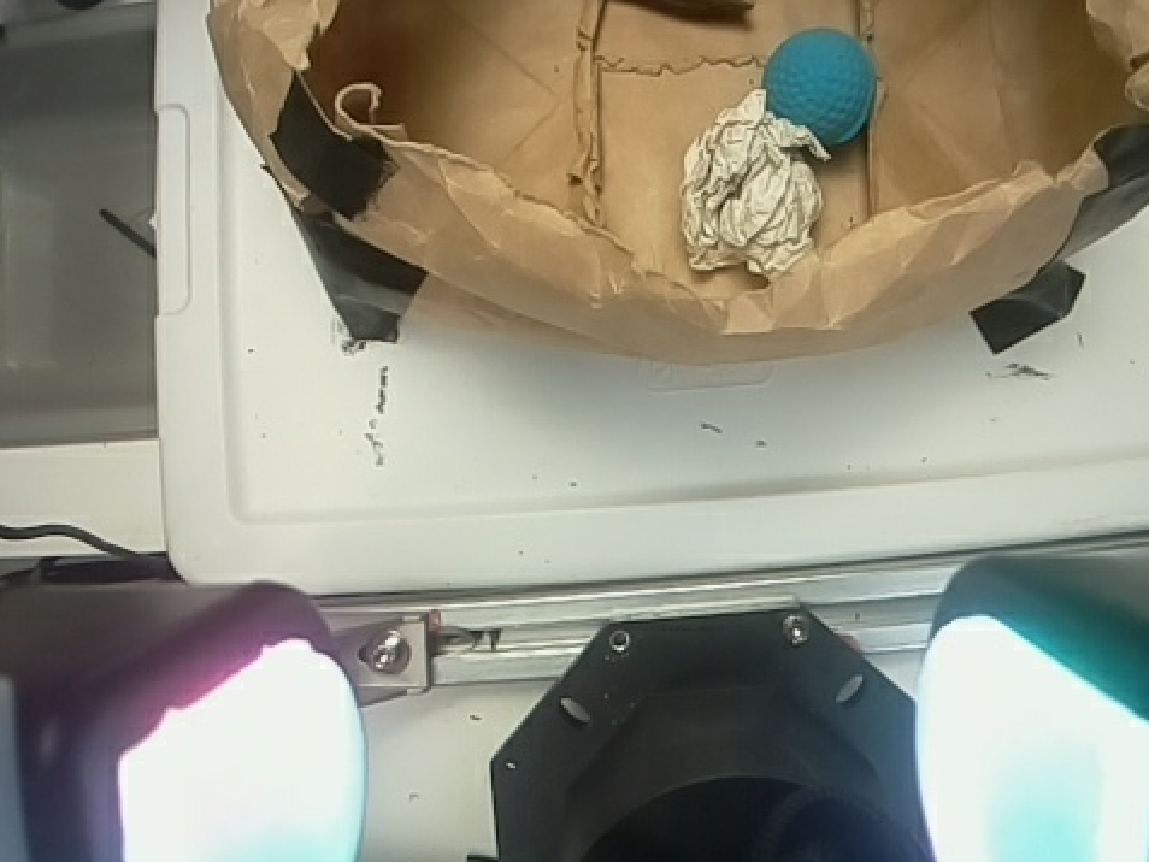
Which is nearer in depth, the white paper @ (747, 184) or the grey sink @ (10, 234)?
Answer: the white paper
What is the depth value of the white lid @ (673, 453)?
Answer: 28.4 cm
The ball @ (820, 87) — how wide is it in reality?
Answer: 3.8 cm
